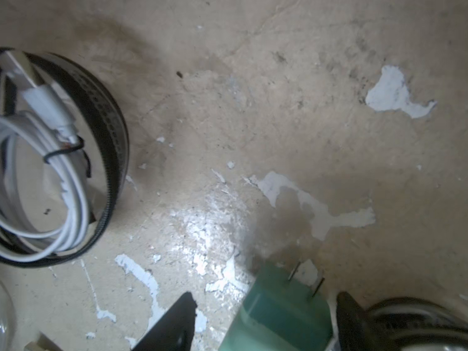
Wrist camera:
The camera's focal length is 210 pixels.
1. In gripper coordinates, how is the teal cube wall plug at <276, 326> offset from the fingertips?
right: 0.5 cm, down: 0.7 cm, back: 0.5 cm
